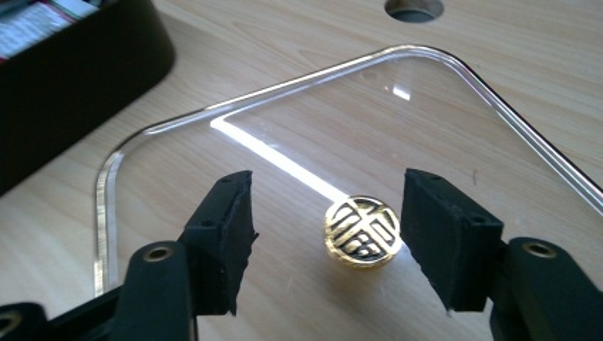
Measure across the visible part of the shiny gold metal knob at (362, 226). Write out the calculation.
Actual span ~ 3.7 cm
Edge pixels: (362, 196), (362, 266)
Apparent span = 266 - 196 = 70 px
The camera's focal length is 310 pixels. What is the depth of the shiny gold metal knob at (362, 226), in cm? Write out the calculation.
Distance from the camera = focal length * actual span / apparent span = 310 * 3.7 / 70 = 16.4 cm
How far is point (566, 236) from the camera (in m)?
0.151
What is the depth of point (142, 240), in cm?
16.8
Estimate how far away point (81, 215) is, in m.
0.180
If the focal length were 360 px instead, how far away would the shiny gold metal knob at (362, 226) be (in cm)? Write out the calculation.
Distance from the camera = focal length * actual span / apparent span = 360 * 3.7 / 70 = 19.0 cm
